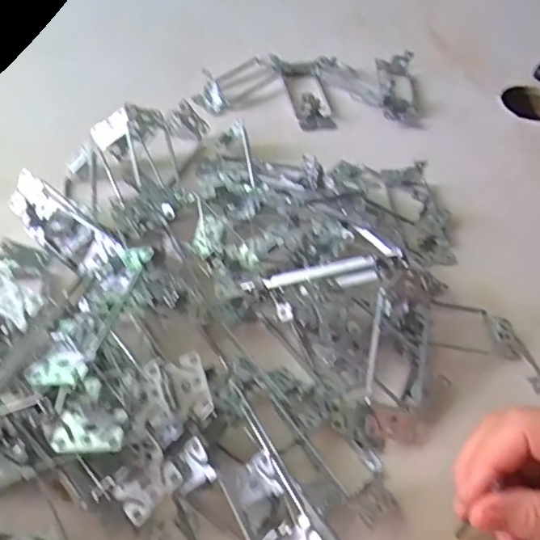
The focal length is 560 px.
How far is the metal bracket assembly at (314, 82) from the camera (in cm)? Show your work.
Opposite edges: (192, 98), (417, 91)
True size ≈ 21.7 cm
Size in pixels = √((417 − 192)² + (98 − 91)²) = 225 px
Depth = focal length × true size / size in pixels = 560 × 21.7 / 225 = 54.0 cm
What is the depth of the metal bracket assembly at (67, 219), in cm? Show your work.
Opposite edges: (20, 172), (122, 251)
True size ≈ 9.2 cm
Size in pixels = √((122 − 20)² + (251 − 172)²) = 129 px
Depth = focal length × true size / size in pixels = 560 × 9.2 / 129 = 39.9 cm
